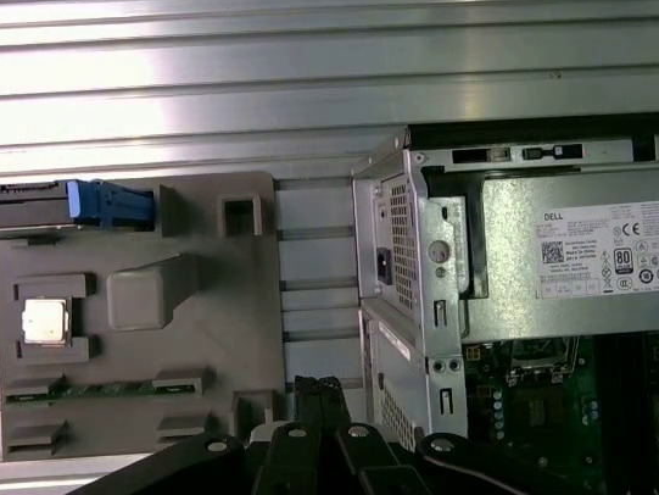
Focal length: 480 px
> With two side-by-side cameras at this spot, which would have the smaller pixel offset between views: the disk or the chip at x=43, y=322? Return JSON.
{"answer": "the chip"}
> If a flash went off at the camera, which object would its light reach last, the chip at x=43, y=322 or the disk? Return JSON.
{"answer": "the chip"}
